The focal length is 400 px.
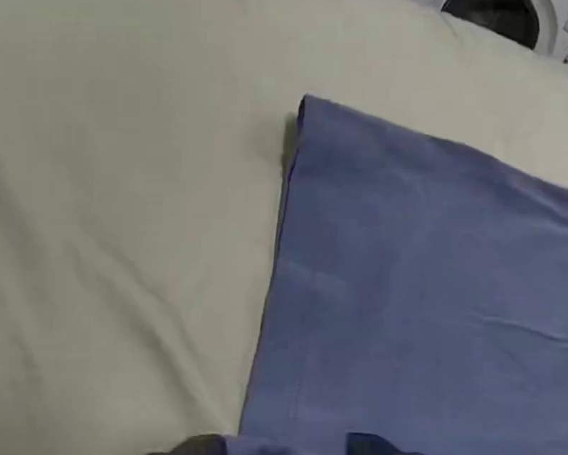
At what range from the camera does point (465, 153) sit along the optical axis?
291 millimetres

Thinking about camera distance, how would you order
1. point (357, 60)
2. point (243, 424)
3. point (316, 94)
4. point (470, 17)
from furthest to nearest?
point (470, 17), point (357, 60), point (316, 94), point (243, 424)

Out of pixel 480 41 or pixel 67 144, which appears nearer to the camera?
pixel 67 144

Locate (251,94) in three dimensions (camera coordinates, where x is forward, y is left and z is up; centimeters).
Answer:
(30.3, 2.5, 10.3)

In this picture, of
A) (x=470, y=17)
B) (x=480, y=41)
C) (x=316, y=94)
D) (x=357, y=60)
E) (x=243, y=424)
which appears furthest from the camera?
(x=470, y=17)

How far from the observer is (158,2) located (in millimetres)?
403

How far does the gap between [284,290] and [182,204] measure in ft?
0.243

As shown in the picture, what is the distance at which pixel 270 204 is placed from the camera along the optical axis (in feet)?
0.756

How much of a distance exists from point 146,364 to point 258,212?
0.105 m

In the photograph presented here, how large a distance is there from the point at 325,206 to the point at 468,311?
0.325 ft

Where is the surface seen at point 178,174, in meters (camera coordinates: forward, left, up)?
(0.230, 0.061, 0.032)

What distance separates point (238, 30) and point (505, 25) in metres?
1.124

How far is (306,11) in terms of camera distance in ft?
1.550

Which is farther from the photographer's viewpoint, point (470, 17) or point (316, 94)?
point (470, 17)

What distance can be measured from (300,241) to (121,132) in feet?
0.444

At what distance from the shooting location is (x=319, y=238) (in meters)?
0.215

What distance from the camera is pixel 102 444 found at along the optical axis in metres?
0.131

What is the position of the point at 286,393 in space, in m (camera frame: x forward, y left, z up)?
(0.160, -0.001, -0.069)

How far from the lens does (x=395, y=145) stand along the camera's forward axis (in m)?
0.272

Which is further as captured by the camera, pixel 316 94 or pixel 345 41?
pixel 345 41

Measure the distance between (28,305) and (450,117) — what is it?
1.221 ft

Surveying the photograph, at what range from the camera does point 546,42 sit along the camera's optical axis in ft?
3.517

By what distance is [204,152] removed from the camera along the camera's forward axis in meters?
0.248
